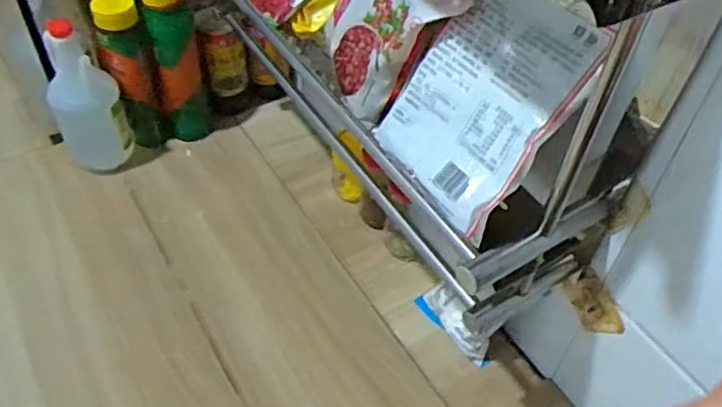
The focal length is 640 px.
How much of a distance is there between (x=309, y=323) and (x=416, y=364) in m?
0.14

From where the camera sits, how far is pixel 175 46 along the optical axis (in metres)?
0.89

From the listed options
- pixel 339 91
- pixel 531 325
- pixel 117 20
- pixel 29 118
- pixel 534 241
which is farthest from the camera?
pixel 29 118

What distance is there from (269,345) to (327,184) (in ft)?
0.84

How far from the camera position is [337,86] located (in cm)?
63.7

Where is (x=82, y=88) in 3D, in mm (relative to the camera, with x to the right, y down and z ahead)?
(-367, -151, 866)

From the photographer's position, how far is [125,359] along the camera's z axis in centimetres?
78.2

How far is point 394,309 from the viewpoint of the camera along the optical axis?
0.80m

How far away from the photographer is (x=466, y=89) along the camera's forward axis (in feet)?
1.78

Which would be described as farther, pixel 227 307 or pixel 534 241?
pixel 227 307

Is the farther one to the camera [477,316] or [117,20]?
[117,20]

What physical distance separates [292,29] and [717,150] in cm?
48.0

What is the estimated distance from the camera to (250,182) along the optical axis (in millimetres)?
929

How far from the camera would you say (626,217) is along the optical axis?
527mm

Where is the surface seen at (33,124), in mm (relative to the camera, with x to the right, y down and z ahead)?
(-501, -121, 1012)

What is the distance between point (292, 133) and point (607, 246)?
1.779ft

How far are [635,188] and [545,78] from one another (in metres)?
0.12

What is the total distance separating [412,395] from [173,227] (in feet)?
1.27

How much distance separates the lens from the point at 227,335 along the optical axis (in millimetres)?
763

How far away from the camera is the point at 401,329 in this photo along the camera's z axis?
2.559ft

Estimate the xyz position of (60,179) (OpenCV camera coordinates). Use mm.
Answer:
(-432, -34, 946)

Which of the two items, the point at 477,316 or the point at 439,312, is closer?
the point at 477,316

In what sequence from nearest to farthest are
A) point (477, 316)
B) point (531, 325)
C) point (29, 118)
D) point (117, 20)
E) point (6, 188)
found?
point (477, 316)
point (531, 325)
point (117, 20)
point (6, 188)
point (29, 118)
